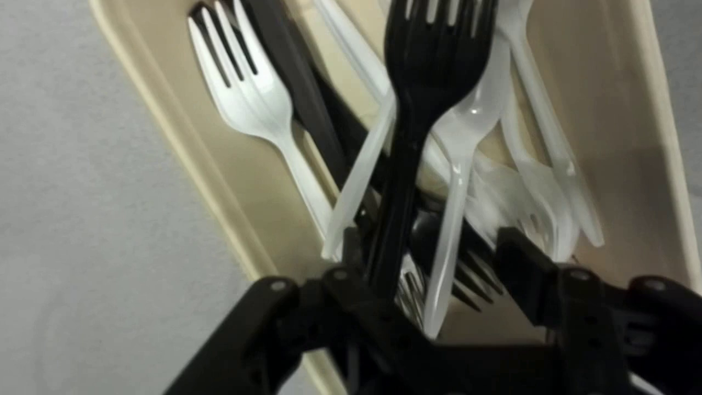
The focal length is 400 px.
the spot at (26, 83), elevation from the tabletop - 0.0 cm
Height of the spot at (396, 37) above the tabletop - 2.4 cm
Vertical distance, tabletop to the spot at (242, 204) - 3.8 cm
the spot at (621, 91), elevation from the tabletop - 3.9 cm
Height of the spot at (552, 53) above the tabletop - 1.7 cm
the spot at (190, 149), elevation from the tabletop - 4.5 cm
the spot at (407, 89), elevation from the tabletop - 3.0 cm
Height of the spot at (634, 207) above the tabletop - 3.5 cm
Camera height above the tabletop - 17.9 cm
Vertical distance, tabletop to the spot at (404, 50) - 2.9 cm
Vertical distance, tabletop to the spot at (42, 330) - 0.0 cm
